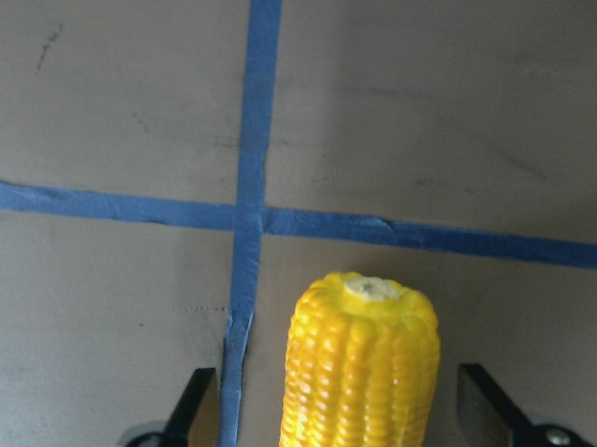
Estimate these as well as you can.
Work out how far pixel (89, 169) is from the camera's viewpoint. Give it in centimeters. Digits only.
15.2
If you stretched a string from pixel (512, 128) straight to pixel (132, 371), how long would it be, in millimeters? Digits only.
173
